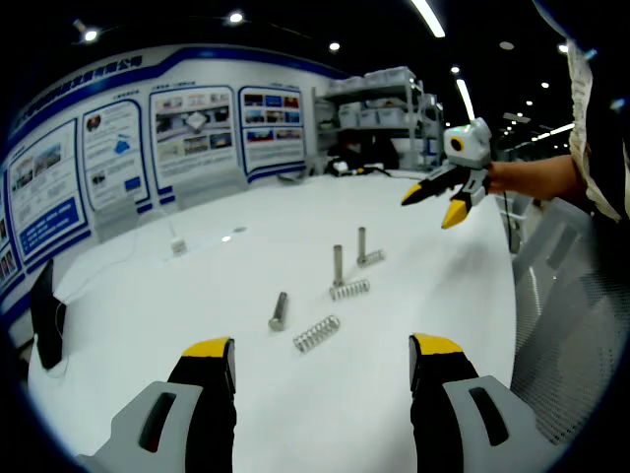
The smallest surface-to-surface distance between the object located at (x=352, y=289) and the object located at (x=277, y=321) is 55 mm.
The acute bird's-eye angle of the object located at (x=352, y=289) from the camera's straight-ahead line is 75 degrees.
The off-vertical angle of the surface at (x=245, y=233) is 90 degrees.
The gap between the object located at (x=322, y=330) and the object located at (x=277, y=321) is 27 mm.
